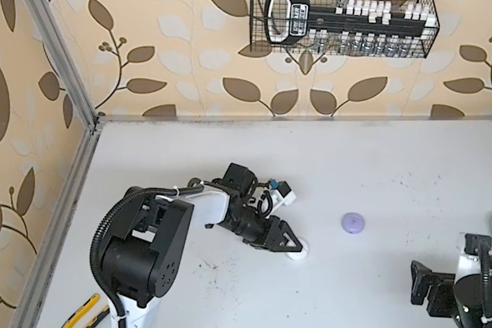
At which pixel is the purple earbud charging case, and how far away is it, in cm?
(353, 223), 100.0 cm
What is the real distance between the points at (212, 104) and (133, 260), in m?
0.726
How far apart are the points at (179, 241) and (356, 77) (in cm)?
73.9
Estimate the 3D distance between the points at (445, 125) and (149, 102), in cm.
81.0
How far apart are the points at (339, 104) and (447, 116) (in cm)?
30.3
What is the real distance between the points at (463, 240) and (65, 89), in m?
1.002
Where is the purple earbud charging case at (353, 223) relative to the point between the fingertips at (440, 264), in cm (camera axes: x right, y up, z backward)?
-11.8, 4.6, -20.9
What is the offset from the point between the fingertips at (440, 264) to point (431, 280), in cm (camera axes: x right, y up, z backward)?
-4.4, -0.6, 8.4
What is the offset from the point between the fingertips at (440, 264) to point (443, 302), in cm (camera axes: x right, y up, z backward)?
-2.8, -3.9, 9.1
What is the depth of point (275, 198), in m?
0.941
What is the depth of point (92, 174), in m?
1.134
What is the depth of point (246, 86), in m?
1.181
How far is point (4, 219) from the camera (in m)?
0.895
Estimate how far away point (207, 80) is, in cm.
116.7
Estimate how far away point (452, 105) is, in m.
1.239
